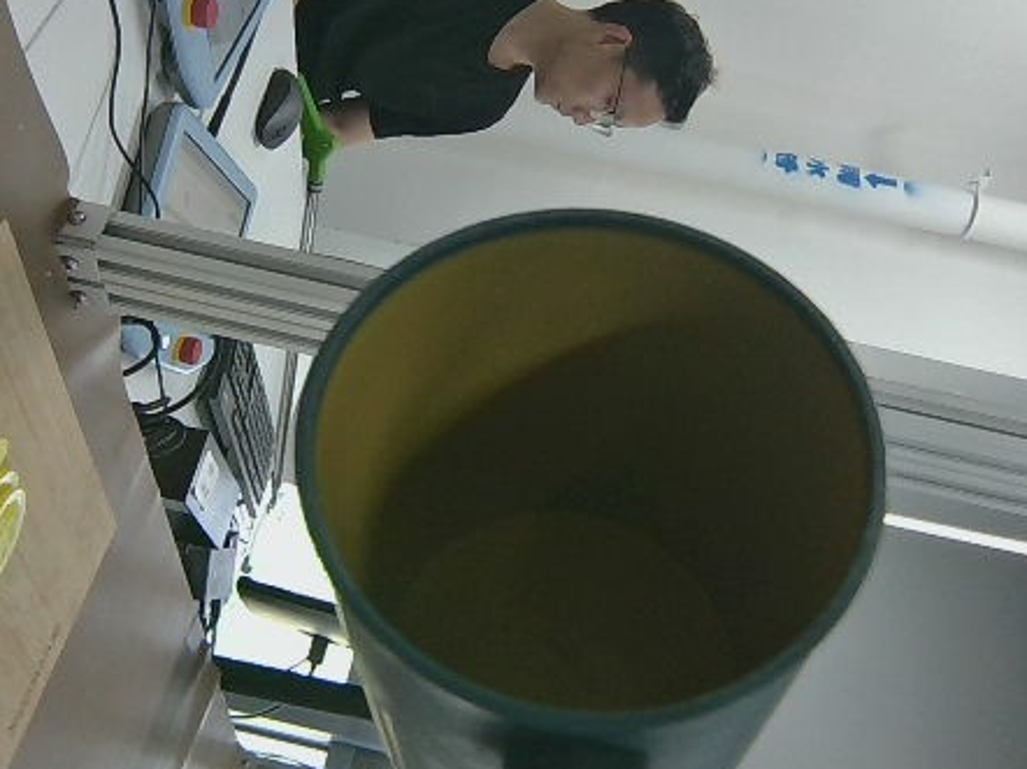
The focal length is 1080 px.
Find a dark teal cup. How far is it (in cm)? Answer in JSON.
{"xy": [593, 447], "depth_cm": 20.2}
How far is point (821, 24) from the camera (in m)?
2.699
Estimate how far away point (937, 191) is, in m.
2.616
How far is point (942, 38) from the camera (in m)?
2.659
